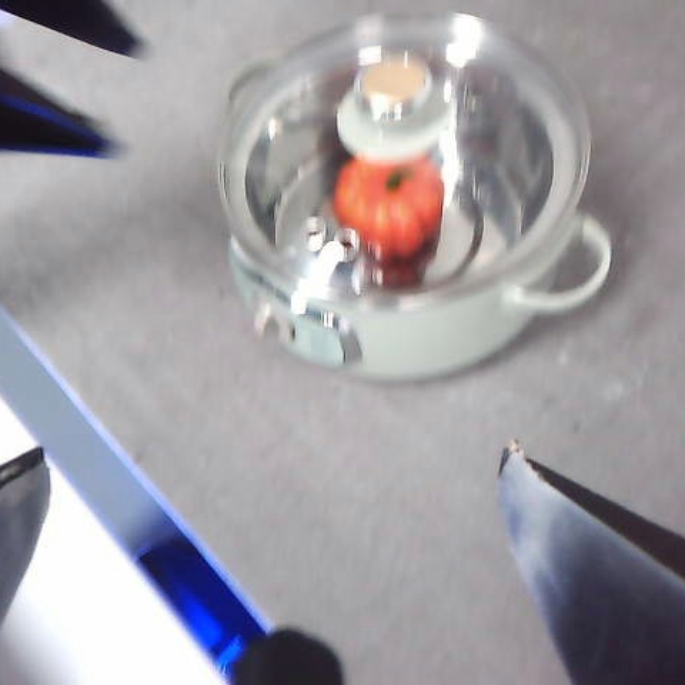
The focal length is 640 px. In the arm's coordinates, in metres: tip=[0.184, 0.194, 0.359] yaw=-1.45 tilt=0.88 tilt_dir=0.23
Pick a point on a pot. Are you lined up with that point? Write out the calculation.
Pot: pixel (424, 327)
Going straight down, the gripper lands at: (337, 624)
Gap right in the image ≈ 0.066 m
Gap up in the image ≈ 0.159 m
Image right, in the arm's axes = (cos(yaw), sin(yaw)) = (cos(-1.45), sin(-1.45)) = (0.121, -0.993)
Image up, in the arm's axes = (-sin(yaw), cos(yaw)) = (0.993, 0.121)
Move = gap right × image right + gap up × image up = 0.066 × (0.121, -0.993) + 0.159 × (0.993, 0.121) = (0.166, -0.046) m
Target = tip + move = (0.184, 0.194) + (0.166, -0.046) = (0.350, 0.148) m
Distance to move = √(0.166² + (-0.046)²) = 0.172 m
Lined up (within 0.02 m)? 0.172 ≥ 0.02, so no
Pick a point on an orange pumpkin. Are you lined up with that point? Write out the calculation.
Orange pumpkin: pixel (388, 203)
Going straight down, the gripper lands at: (337, 624)
Gap right in the image ≈ 0.051 m
Gap up in the image ≈ 0.255 m
Image right, in the arm's axes = (cos(yaw), sin(yaw)) = (cos(-1.45), sin(-1.45)) = (0.121, -0.993)
Image up, in the arm's axes = (-sin(yaw), cos(yaw)) = (0.993, 0.121)
Move = gap right × image right + gap up × image up = 0.051 × (0.121, -0.993) + 0.255 × (0.993, 0.121) = (0.259, -0.020) m
Target = tip + move = (0.184, 0.194) + (0.259, -0.020) = (0.443, 0.174) m
Distance to move = √(0.259² + (-0.020)²) = 0.260 m
Lined up (within 0.02 m)? 0.260 ≥ 0.02, so no
